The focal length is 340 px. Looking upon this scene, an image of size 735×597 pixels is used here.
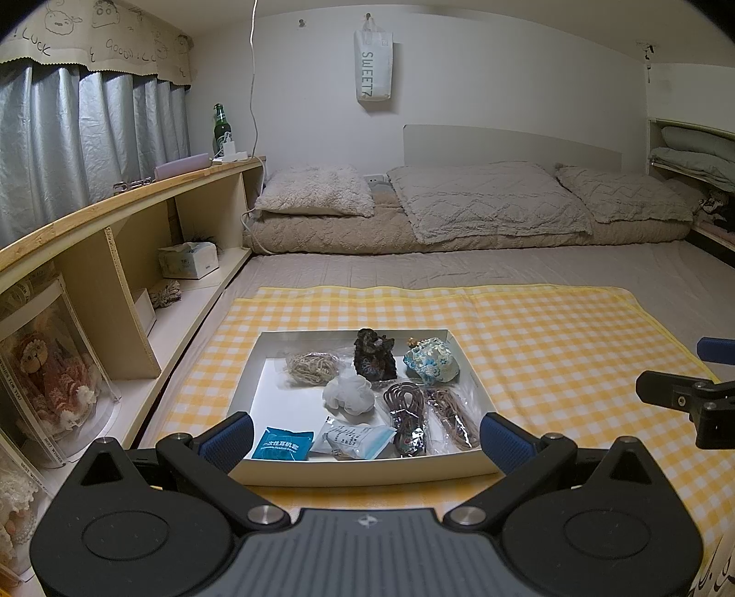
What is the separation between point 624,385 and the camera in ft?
1.472

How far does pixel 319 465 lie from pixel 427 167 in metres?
1.170

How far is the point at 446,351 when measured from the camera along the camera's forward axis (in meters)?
0.503

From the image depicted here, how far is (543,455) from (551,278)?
2.922 ft

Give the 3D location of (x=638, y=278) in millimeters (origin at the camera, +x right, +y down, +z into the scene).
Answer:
(837, -176, 799)

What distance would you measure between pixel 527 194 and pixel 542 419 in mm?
962

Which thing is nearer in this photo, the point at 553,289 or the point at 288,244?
the point at 553,289

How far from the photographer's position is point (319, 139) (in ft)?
3.888

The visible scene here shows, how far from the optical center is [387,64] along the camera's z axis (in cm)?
95.3

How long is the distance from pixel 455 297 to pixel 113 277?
658mm

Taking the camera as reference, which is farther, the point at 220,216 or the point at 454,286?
the point at 220,216

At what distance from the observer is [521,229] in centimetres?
102.8

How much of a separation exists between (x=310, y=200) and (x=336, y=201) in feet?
0.264

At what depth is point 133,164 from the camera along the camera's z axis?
77.2 cm

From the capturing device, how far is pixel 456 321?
0.672 meters

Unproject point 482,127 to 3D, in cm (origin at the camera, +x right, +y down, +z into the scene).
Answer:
(48.1, -86.8, 117.5)

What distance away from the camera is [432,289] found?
2.589 ft

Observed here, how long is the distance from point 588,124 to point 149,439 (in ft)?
6.307

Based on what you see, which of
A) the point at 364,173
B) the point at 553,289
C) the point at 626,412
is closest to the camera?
the point at 626,412

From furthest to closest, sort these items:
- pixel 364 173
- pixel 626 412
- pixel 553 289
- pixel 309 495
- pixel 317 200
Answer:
1. pixel 364 173
2. pixel 317 200
3. pixel 553 289
4. pixel 626 412
5. pixel 309 495

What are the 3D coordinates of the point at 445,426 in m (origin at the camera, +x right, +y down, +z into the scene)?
(0.101, 0.115, 0.419)

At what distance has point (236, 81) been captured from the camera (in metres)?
1.008
